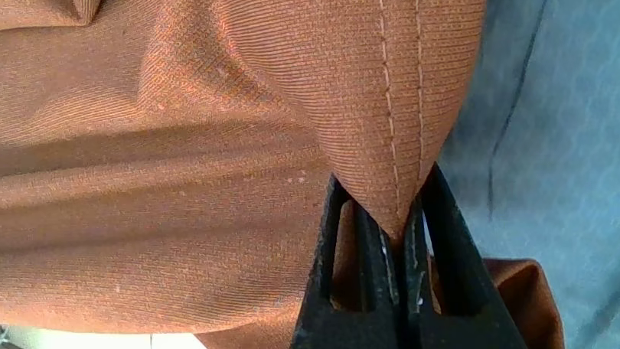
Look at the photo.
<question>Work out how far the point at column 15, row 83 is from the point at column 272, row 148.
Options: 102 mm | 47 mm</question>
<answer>102 mm</answer>
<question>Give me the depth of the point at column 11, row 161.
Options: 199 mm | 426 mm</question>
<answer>199 mm</answer>
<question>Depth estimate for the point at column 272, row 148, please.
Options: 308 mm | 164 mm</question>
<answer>164 mm</answer>
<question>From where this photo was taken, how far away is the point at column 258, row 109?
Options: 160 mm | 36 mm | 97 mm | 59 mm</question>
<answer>160 mm</answer>
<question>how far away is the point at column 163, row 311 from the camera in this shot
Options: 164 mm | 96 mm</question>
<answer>164 mm</answer>
